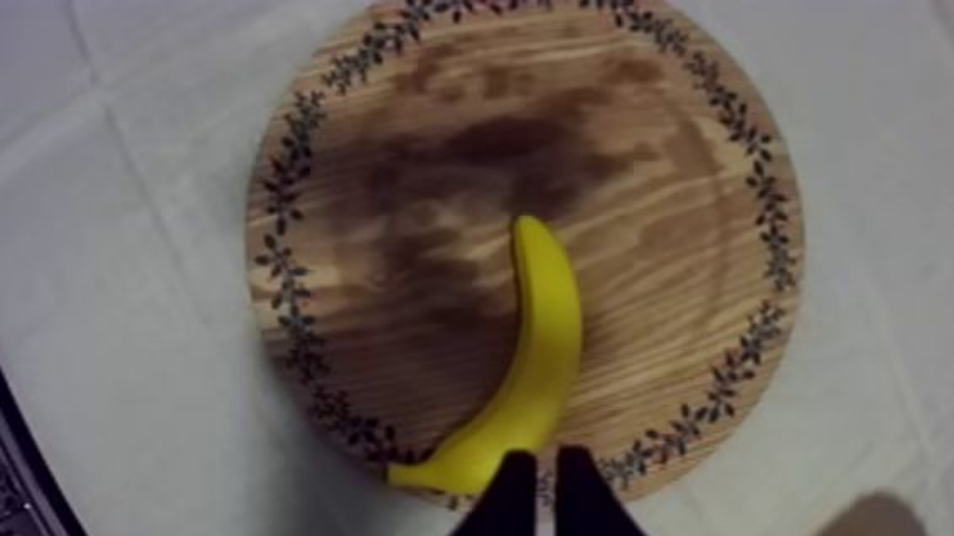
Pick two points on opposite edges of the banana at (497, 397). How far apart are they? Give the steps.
Real size ≈ 12.2 cm
Edge pixels: (450, 491), (567, 261)
Size in pixels = sqrt((567 - 450)^2 + (491 - 261)^2) = 258 px
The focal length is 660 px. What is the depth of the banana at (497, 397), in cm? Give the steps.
Distance from the camera = focal length * real size / size in pixels = 660 * 12.2 / 258 = 31.2 cm
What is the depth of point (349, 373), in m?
0.309
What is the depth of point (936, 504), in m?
0.403
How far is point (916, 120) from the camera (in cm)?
39.6
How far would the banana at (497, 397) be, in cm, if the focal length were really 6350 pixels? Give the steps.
Distance from the camera = focal length * real size / size in pixels = 6350 * 12.2 / 258 = 300.3 cm
